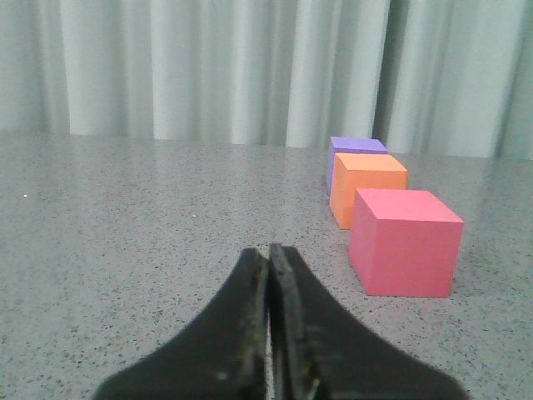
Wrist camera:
If a scanner read this picture from top to bottom, which of the orange cube at (378, 171) or the pinkish-red cube at (405, 233) would get scanned last? Answer: the pinkish-red cube
If the photo were rotated a quarter turn clockwise, would the pinkish-red cube at (405, 233) end up nearer the top or bottom? Answer: bottom
